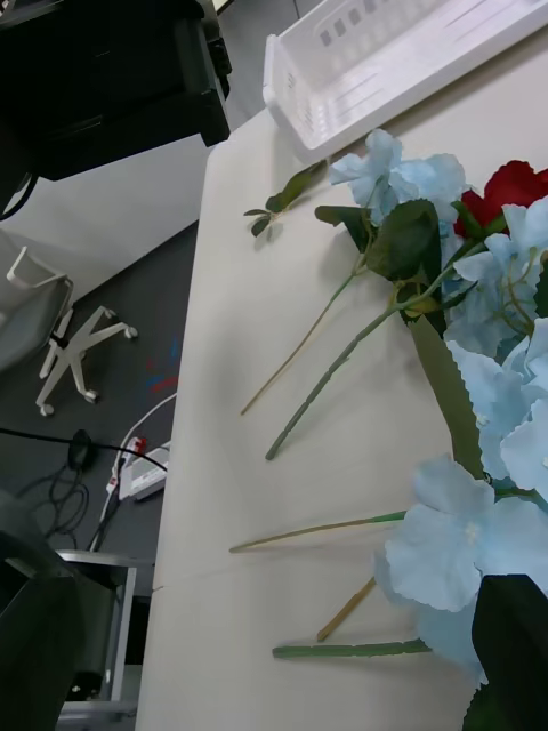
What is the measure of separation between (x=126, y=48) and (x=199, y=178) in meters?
2.43

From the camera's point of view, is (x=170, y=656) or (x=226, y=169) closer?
(x=170, y=656)

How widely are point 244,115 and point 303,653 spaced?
2.35 metres

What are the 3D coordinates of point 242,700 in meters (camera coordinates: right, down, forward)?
(-0.017, 0.222, 0.296)

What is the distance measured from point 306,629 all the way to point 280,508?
90mm

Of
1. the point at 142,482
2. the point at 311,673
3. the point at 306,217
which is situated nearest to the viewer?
the point at 311,673

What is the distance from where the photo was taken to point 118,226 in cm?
267.5

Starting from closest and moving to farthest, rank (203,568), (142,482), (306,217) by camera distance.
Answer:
1. (203,568)
2. (306,217)
3. (142,482)

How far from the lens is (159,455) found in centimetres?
164.8

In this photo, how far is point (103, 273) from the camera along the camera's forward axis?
294.0cm

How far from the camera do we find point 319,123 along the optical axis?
68.9 cm

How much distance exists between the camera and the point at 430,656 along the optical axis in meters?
0.25

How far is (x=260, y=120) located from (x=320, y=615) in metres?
0.89

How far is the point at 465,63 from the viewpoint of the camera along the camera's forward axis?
0.51 meters

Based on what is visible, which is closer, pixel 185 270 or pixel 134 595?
pixel 134 595

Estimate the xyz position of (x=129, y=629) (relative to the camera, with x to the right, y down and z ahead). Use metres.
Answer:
(-0.193, 0.367, 0.620)

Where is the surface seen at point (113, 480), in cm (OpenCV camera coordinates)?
(-60.1, 44.1, 174.1)

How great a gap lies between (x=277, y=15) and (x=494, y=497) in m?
2.25

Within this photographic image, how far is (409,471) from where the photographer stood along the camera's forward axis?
12.48 inches

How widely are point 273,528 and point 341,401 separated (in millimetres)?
119

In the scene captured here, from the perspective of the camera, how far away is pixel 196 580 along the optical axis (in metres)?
0.37

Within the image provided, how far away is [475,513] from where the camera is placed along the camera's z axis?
17.9 cm

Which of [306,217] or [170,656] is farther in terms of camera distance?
[306,217]
